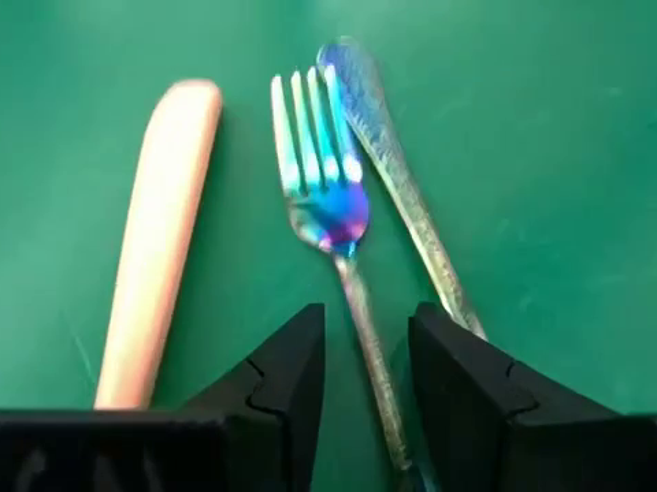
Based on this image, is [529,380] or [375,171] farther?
[375,171]

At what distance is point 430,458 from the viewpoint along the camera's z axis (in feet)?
0.317

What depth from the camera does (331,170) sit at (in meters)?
0.121

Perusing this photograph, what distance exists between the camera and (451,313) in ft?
0.358

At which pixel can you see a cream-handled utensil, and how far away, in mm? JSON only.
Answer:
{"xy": [155, 234], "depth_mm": 108}

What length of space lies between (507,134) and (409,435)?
0.276 feet

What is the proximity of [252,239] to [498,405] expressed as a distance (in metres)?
0.077

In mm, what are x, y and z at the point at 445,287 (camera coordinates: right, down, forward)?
(28, 10, 109)

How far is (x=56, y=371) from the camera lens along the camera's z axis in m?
0.108

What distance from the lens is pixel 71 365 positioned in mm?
109

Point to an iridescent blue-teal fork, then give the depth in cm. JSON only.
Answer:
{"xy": [333, 205], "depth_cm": 11.7}

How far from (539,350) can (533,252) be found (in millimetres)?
25

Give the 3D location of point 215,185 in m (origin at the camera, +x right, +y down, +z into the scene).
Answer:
(-0.032, -0.017, 0.126)

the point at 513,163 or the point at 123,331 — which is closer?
the point at 123,331

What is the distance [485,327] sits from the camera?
4.23 inches

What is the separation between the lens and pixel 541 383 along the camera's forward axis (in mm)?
68

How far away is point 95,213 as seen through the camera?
0.125 meters

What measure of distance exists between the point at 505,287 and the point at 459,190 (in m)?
0.028

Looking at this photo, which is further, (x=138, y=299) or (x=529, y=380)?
(x=138, y=299)
